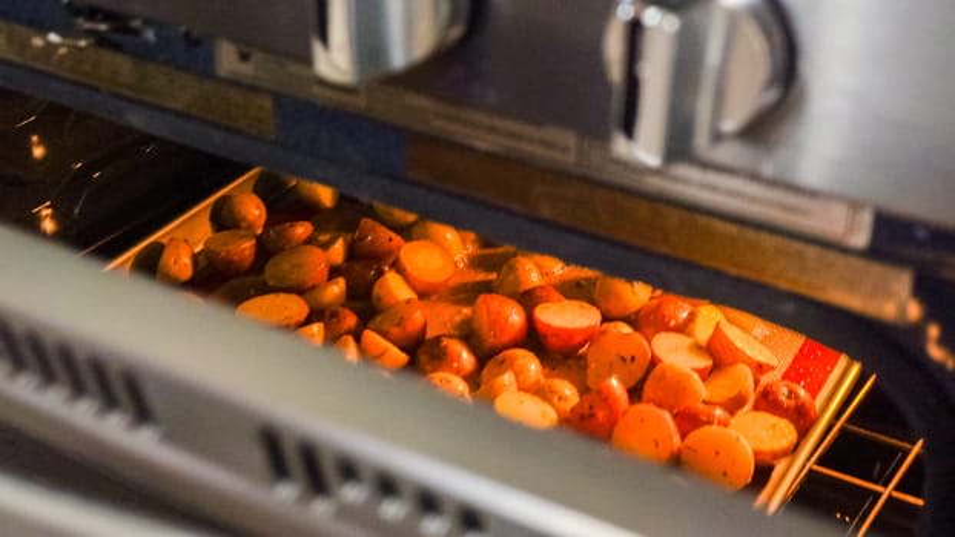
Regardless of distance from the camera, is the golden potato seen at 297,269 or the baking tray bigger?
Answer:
baking tray
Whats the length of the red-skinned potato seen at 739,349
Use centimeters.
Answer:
4.5
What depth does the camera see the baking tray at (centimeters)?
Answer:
114.5
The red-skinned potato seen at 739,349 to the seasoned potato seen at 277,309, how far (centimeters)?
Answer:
30.3
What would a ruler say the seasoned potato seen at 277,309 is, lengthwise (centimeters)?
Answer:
4.6
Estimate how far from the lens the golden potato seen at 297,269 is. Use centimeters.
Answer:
119.6
